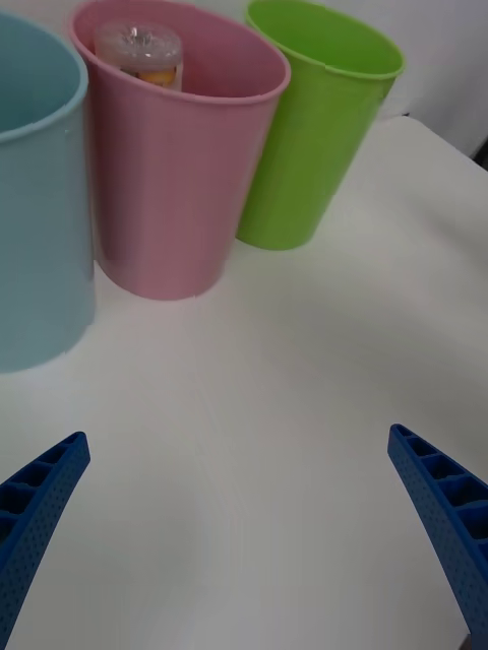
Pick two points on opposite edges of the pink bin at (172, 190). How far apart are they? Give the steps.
True span ≈ 13.7 cm
Edge pixels: (92, 154), (266, 133)
Span in pixels = √((266 - 92)² + (154 - 133)²) = 175 px
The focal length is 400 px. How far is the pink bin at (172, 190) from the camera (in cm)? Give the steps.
Depth = focal length · true span / span in pixels = 400 · 13.7 / 175 = 31.3 cm
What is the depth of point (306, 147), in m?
0.397
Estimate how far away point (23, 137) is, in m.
0.200
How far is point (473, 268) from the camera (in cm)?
58.8
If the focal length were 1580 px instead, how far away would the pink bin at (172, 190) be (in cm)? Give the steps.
Depth = focal length · true span / span in pixels = 1580 · 13.7 / 175 = 123.7 cm
